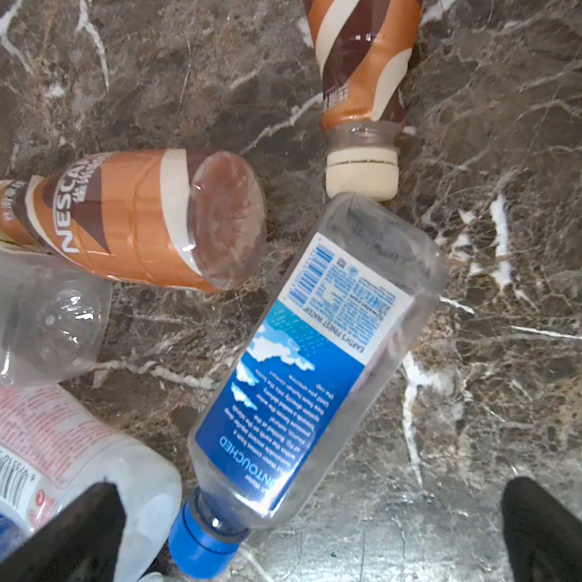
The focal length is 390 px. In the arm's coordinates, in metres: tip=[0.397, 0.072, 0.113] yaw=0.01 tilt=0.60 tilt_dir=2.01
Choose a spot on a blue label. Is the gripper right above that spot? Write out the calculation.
Blue label: at (338, 307)
Spot straight below the gripper: (347, 432)
Error right in the image ≈ -0.002 m
Error up in the image ≈ 0.043 m
Image right, in the arm's axes = (cos(yaw), sin(yaw)) = (cos(0.01), sin(0.01)) = (1.000, 0.010)
Image up, in the arm's axes = (-sin(yaw), cos(yaw)) = (-0.010, 1.000)
Move = error right × image right + error up × image up = -0.002 × (1.000, 0.010) + 0.043 × (-0.010, 1.000) = (-0.002, 0.043) m
Goal = tip + move = (0.397, 0.072) + (-0.002, 0.043) = (0.395, 0.115) m
Distance to move = √((-0.002)² + 0.043²) = 0.043 m
Lined up (within 0.02 m)? 0.043 ≥ 0.02, so no
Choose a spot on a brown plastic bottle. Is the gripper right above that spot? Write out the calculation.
Brown plastic bottle: at (154, 217)
Spot straight below the gripper: (347, 432)
Error right in the image ≈ -0.069 m
Error up in the image ≈ 0.075 m
Image right, in the arm's axes = (cos(yaw), sin(yaw)) = (cos(0.01), sin(0.01)) = (1.000, 0.010)
Image up, in the arm's axes = (-sin(yaw), cos(yaw)) = (-0.010, 1.000)
Move = error right × image right + error up × image up = -0.069 × (1.000, 0.010) + 0.075 × (-0.010, 1.000) = (-0.070, 0.074) m
Goal = tip + move = (0.397, 0.072) + (-0.070, 0.074) = (0.327, 0.146) m
Distance to move = √((-0.070)² + 0.074²) = 0.102 m
Lined up (within 0.02 m)? 0.102 ≥ 0.02, so no
